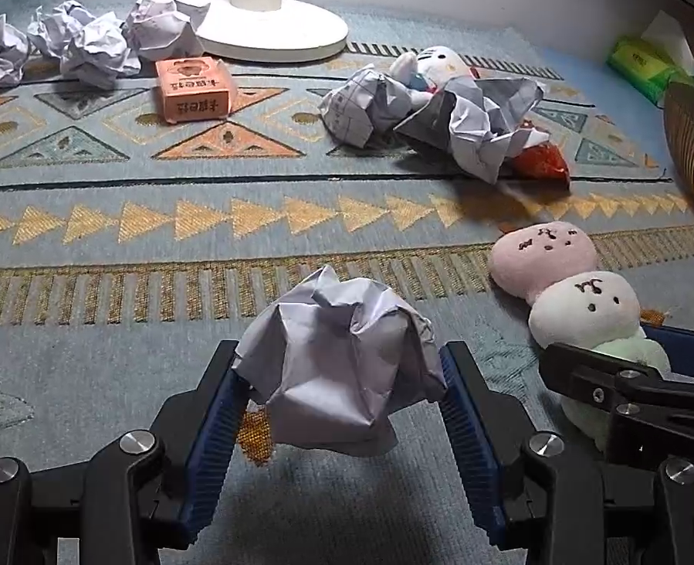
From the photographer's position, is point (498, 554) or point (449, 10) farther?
point (449, 10)

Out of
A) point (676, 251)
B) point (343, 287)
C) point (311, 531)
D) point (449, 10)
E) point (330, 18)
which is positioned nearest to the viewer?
point (343, 287)

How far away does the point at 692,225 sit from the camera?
303 mm

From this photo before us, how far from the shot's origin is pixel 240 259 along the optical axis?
0.20 metres

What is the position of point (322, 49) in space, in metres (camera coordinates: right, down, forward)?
(-0.019, -0.185, 0.345)

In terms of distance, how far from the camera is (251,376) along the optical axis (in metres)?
0.11

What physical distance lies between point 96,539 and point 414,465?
0.12 m

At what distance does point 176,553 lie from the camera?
116 millimetres

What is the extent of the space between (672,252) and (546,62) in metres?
0.33

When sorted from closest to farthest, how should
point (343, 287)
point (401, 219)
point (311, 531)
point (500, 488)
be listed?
point (500, 488) → point (343, 287) → point (311, 531) → point (401, 219)

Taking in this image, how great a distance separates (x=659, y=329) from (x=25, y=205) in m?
0.30

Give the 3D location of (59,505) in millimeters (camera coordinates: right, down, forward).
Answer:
(-49, 40, 65)

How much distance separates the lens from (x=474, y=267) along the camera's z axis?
0.22 m

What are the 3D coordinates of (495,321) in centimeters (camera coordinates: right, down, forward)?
(6.5, 1.8, 20.1)

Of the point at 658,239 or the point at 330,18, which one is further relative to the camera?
the point at 330,18

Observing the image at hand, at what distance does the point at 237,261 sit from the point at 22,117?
190mm

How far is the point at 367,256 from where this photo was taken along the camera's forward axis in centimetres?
21.3

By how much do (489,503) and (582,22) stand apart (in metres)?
0.68

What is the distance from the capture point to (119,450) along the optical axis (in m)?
0.07

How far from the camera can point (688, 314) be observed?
9.05 inches

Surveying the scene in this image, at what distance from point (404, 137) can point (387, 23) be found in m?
0.25

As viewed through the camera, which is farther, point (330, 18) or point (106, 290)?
point (330, 18)

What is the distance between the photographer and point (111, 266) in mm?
180
